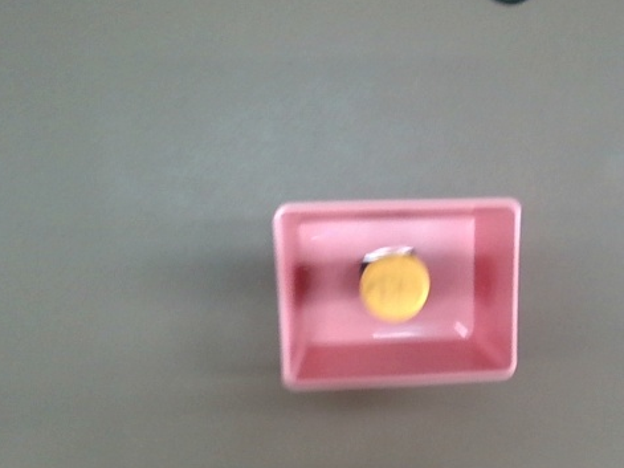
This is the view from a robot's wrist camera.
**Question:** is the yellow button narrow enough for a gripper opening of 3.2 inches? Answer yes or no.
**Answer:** Yes.

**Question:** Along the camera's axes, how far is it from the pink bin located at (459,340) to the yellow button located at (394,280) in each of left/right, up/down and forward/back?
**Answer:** Left: 2.0 inches; up: 1.5 inches; back: 3.5 inches.

